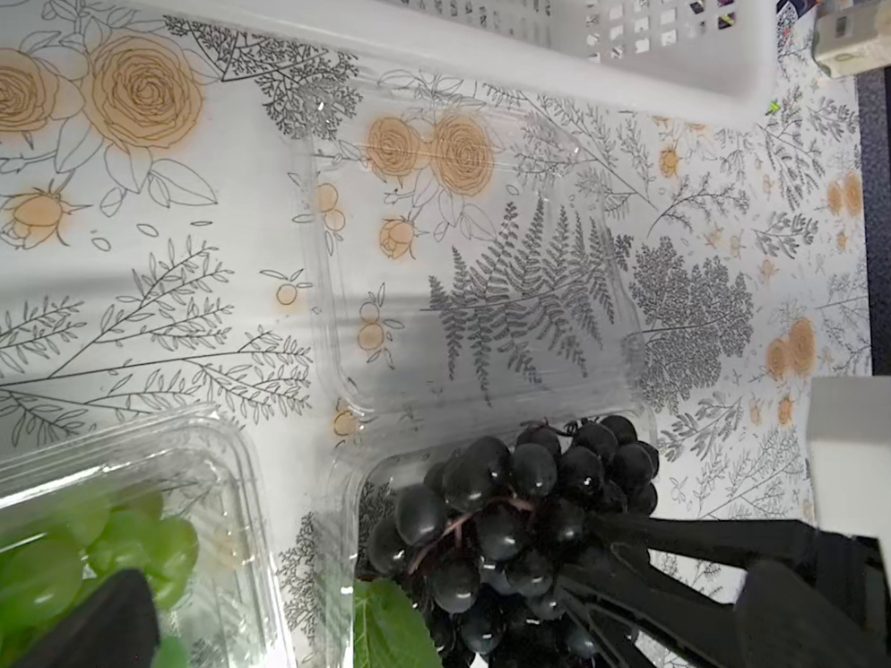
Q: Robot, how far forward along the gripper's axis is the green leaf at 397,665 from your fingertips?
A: Approx. 5.7 centimetres.
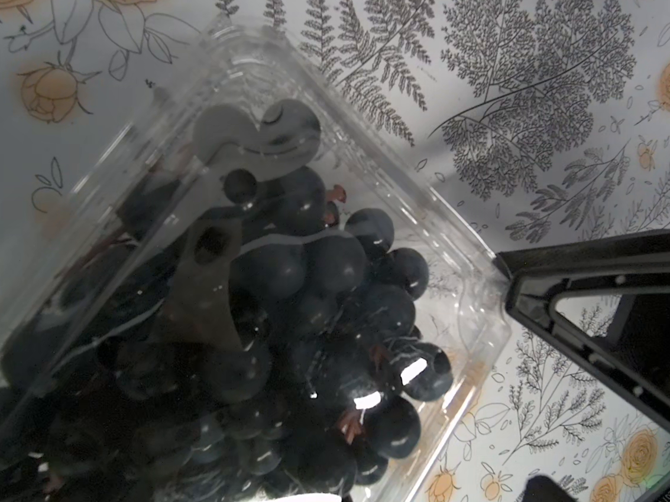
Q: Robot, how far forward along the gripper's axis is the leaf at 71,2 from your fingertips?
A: Approx. 10.4 centimetres.
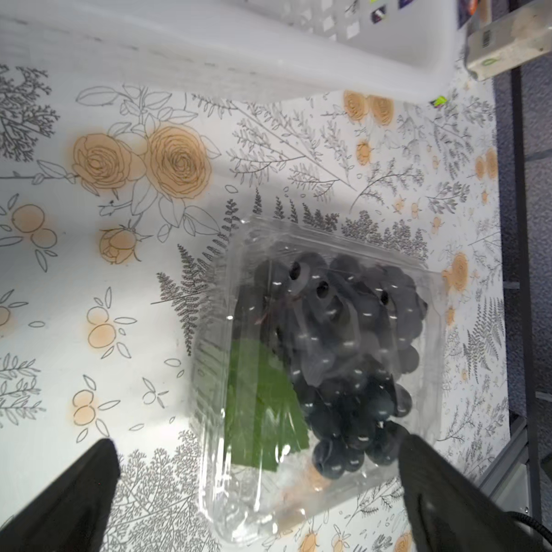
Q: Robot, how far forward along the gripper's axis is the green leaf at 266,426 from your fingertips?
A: Approx. 3.6 centimetres.
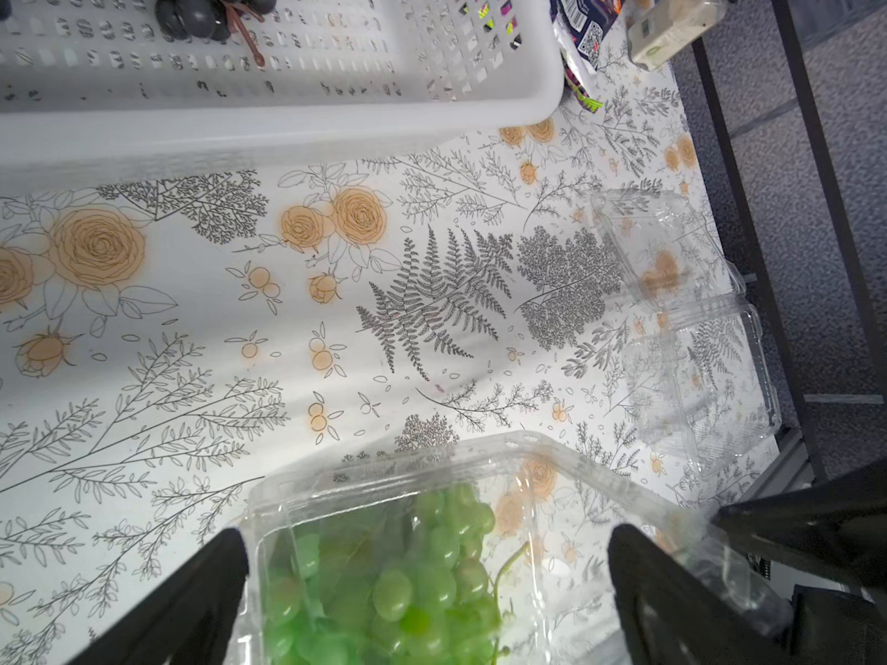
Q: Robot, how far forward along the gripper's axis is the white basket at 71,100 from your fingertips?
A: Approx. 16.1 centimetres.
